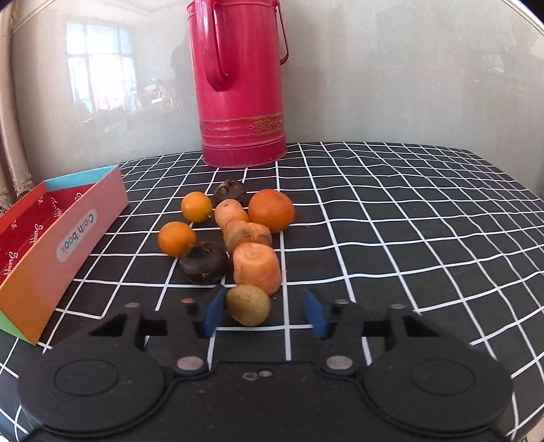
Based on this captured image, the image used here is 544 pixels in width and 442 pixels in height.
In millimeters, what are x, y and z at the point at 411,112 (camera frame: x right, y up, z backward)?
(328, 265, -456)

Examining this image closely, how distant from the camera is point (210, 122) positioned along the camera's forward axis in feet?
1.183

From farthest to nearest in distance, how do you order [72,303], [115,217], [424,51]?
[424,51], [115,217], [72,303]

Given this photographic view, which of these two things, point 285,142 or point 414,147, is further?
point 414,147

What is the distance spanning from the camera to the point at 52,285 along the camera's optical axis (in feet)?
0.514

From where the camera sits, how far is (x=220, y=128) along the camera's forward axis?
358mm

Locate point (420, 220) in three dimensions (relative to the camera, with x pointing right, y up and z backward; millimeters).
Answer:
(166, 11, -236)

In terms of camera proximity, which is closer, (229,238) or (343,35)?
(229,238)

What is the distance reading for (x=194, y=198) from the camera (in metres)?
0.245

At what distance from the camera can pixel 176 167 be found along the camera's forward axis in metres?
0.412

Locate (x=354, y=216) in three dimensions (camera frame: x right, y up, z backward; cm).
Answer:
(9.1, 1.5, -24.9)

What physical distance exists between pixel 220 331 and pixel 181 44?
0.520 metres

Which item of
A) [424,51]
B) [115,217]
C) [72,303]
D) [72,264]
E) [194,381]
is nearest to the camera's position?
[194,381]

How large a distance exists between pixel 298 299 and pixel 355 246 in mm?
77

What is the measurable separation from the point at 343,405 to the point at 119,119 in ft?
2.032

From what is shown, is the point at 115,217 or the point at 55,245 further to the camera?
the point at 115,217

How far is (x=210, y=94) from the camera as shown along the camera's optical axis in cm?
33.0

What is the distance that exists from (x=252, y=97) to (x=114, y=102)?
0.354 m

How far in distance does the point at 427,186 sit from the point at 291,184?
197mm

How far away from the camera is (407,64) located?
1.301 ft

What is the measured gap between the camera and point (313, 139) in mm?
500

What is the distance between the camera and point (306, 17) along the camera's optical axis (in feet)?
1.184

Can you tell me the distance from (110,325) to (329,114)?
1.701ft
